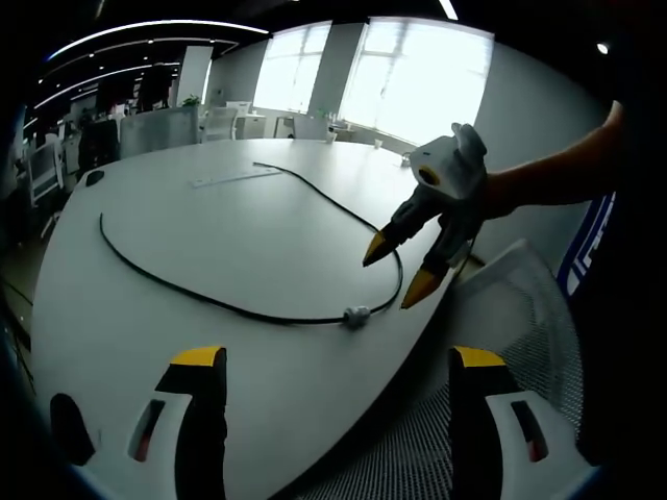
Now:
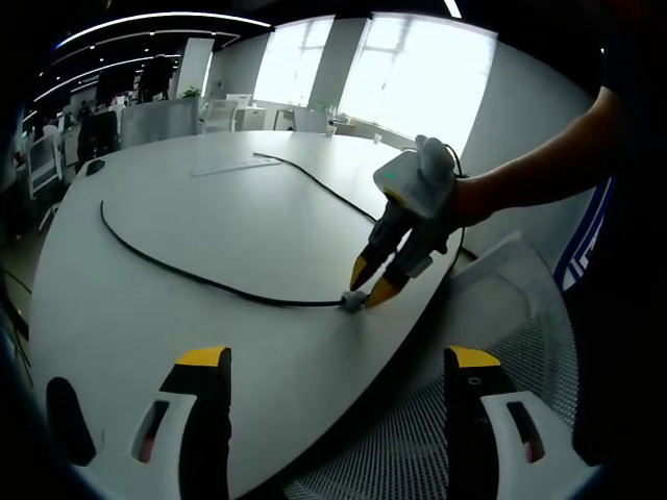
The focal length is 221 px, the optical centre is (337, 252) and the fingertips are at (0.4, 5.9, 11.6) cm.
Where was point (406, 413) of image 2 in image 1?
[413, 423]
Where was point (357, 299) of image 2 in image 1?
[360, 316]
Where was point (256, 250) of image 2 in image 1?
[256, 265]
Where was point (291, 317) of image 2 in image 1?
[291, 335]
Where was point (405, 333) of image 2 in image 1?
[410, 347]
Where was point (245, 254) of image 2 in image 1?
[244, 270]
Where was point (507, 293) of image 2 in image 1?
[513, 299]
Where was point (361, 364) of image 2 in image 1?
[366, 378]
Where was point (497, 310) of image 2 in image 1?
[503, 318]
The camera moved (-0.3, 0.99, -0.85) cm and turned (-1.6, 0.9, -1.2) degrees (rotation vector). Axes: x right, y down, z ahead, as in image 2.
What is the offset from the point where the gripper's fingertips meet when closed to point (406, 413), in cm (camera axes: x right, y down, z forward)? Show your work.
Match in image 1: (413, 423)
Lens distortion: too large to triangulate
Depth by eye ≈ 16.2 cm
Right of the camera ≈ 6.6 cm
Down from the camera ≈ 15.3 cm
Offset = (right, down, depth) - fingertips = (6.6, 15.3, 16.2) - (0.4, 5.9, 11.6) = (6.2, 9.4, 4.6) cm
Between the fingers? no
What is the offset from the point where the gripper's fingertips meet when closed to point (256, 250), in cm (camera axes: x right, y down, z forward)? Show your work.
Match in image 1: (256, 265)
Lens distortion: small
Without the rotation = (256, 265) rotated by (1.6, -0.9, 1.2) degrees = (252, 257)
Parallax in y = 257 - 250 = 7 px, too small to triangulate
Depth by eye ≈ 31.1 cm
Right of the camera ≈ -11.8 cm
Down from the camera ≈ -0.3 cm
Offset = (right, down, depth) - fingertips = (-11.8, -0.3, 31.1) - (0.4, 5.9, 11.6) = (-12.2, -6.2, 19.5) cm
Between the fingers? no
